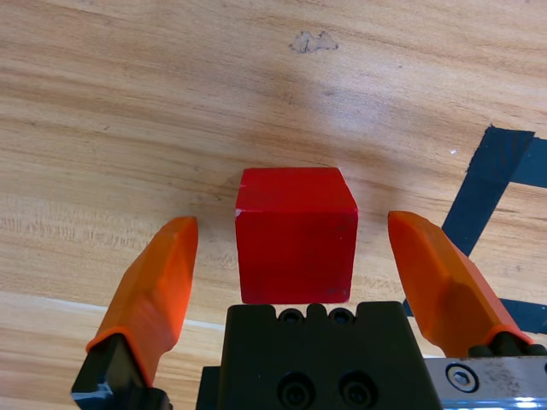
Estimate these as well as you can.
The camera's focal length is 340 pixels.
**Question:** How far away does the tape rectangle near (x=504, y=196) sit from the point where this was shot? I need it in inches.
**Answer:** 5.8 in from the camera.

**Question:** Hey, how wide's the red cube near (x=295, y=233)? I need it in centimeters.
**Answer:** Close to 3.8 cm.

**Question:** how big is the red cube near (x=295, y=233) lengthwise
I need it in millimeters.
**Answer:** I'd guess 54 mm.

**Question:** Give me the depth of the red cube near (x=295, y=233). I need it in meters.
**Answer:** About 0.107 m.

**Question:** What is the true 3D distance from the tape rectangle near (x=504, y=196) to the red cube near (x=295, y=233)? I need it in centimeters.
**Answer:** About 10.6 cm, straight-line.

